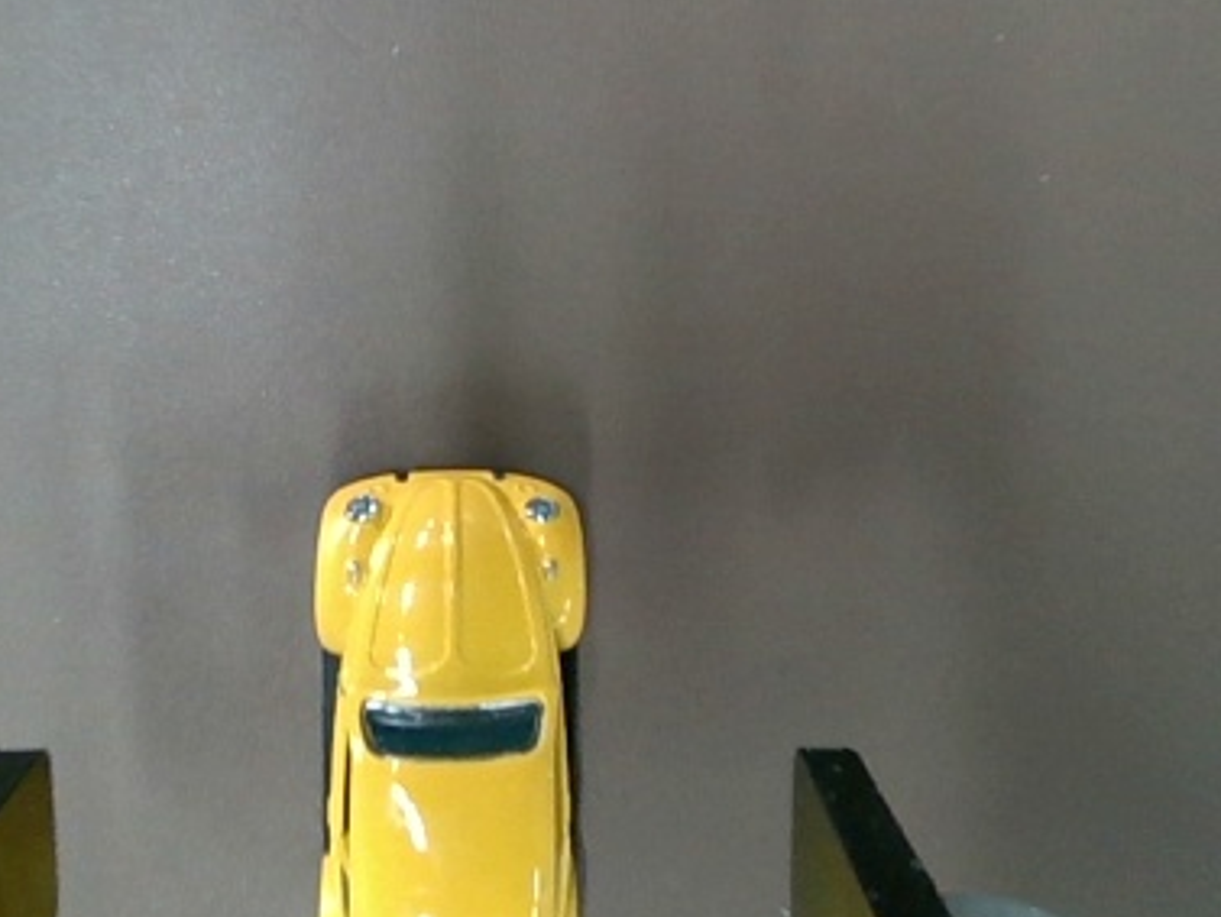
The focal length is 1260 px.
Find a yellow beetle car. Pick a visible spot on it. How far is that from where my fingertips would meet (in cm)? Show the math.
Where the fingertips would meet: at (426, 774), depth ≈ 16.4 cm
Yellow beetle car: at (448, 568), depth ≈ 20.9 cm
Ahead = object depth − fingertip depth = 20.9 − 16.4 = 4.5 cm
Right of the fingertips ≈ 0.1 cm
Down from the fingertips ≈ -1.7 cm
Distance = √(ahead² + right² + down²) = √(4.5² + 0.1² + (-1.7)²) = 4.8 cm
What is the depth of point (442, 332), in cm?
23.1
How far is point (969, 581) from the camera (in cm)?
23.9
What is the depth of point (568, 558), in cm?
21.9
